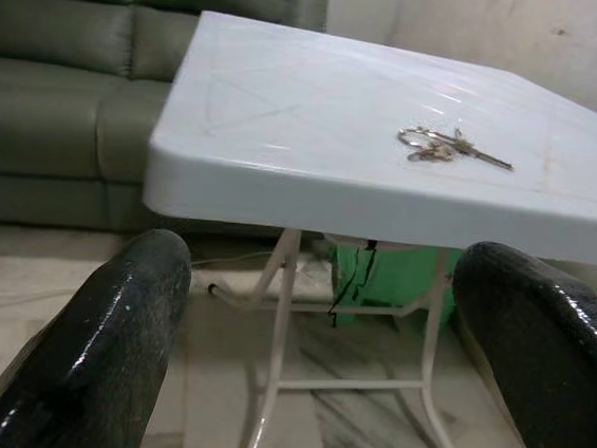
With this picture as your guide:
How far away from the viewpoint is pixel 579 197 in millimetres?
354

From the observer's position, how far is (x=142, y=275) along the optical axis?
0.075 metres

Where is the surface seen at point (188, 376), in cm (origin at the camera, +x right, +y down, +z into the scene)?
(-24.6, 34.4, 96.0)

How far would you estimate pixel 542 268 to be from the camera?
0.080m

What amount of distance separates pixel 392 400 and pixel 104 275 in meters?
1.066

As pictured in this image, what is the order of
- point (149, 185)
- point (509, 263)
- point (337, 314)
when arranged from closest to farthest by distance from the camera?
point (509, 263)
point (149, 185)
point (337, 314)

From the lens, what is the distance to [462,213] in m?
0.297

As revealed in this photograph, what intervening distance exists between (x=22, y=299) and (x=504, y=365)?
47.15 inches

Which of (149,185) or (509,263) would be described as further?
(149,185)

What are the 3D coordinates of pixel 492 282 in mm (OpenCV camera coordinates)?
(40, 12, 87)

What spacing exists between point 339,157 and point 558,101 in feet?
2.254

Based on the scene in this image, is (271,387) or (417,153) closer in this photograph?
(417,153)

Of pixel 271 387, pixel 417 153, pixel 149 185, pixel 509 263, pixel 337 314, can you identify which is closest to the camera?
pixel 509 263

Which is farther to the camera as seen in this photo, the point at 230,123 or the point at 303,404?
the point at 303,404

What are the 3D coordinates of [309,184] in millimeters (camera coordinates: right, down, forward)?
(7, -26, 275)

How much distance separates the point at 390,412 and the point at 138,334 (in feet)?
3.413

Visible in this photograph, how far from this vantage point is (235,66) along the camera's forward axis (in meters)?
0.500

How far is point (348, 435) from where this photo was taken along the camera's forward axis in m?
0.918

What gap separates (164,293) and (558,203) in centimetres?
33.6

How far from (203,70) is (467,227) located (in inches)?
12.43

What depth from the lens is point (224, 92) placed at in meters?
0.394

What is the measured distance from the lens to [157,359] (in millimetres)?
81

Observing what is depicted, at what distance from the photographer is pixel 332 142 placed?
13.36 inches
